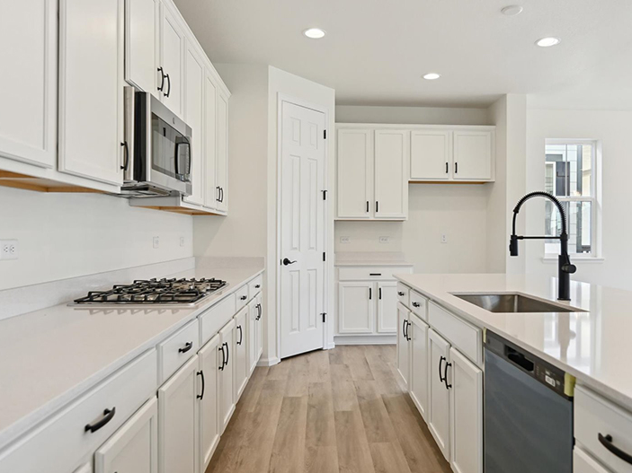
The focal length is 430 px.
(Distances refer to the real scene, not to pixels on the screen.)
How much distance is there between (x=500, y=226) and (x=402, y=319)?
228cm

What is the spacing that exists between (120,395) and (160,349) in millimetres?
276

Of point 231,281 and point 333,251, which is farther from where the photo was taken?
point 333,251

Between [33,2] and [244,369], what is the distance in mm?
2290

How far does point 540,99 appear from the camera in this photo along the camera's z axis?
4704 mm

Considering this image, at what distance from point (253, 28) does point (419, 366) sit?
2.62 m

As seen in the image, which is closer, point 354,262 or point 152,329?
point 152,329

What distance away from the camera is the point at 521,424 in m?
1.26

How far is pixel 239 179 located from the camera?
3.85 metres

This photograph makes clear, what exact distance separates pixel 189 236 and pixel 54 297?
1.94m

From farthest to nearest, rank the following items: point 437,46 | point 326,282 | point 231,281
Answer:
point 326,282
point 437,46
point 231,281

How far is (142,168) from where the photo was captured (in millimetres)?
1852

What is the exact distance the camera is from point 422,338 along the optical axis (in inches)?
95.6

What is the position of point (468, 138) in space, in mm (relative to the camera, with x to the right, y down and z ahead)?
(1748, -1117, 4804)

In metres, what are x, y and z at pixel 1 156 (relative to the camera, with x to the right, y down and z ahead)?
(-0.77, -0.20, 1.12)

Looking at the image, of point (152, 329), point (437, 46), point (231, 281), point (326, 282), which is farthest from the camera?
point (326, 282)

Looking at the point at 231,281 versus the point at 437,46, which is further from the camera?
the point at 437,46

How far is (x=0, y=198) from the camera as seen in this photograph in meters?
1.54

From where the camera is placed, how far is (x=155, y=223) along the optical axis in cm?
298

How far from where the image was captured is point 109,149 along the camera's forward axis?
1652 mm

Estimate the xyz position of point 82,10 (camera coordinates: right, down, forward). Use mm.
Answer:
(-745, -727, 1444)

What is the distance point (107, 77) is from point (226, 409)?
169cm

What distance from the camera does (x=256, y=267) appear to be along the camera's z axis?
379 cm
